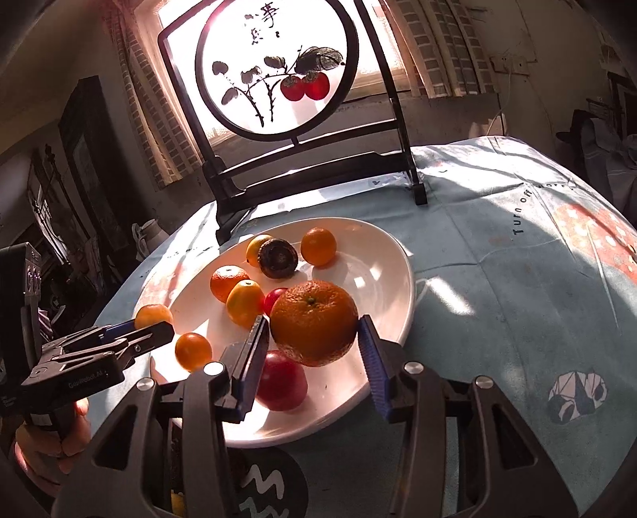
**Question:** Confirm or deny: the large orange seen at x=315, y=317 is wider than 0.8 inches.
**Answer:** Yes.

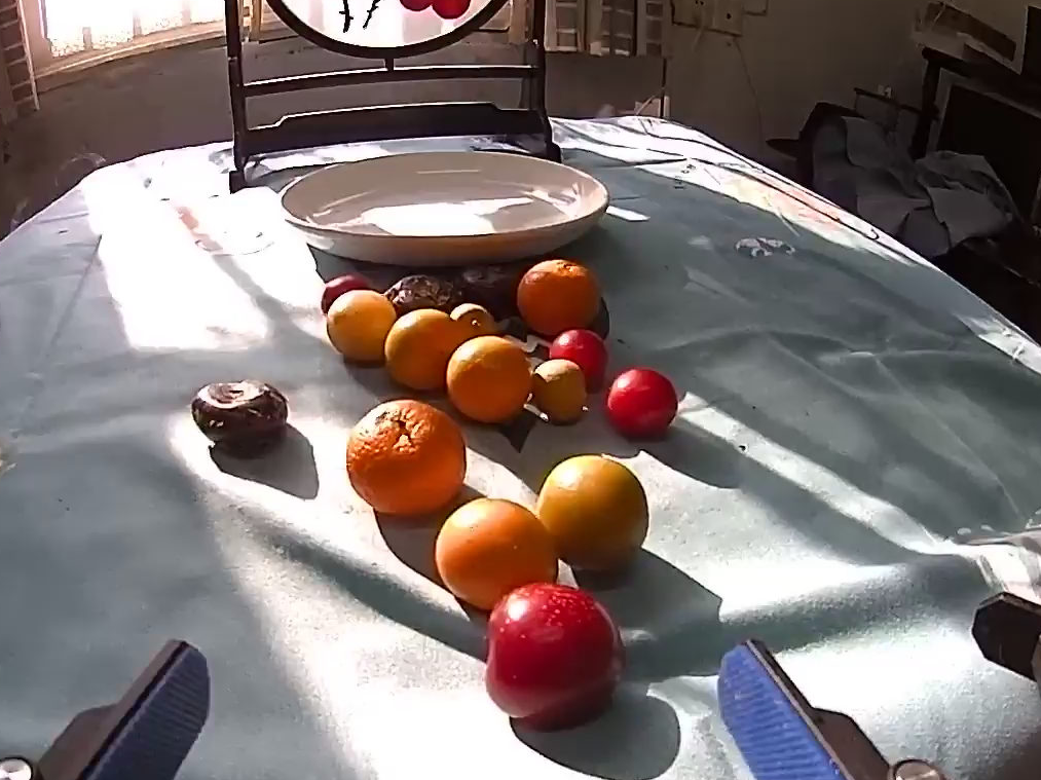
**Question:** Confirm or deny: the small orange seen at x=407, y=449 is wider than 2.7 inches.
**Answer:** No.

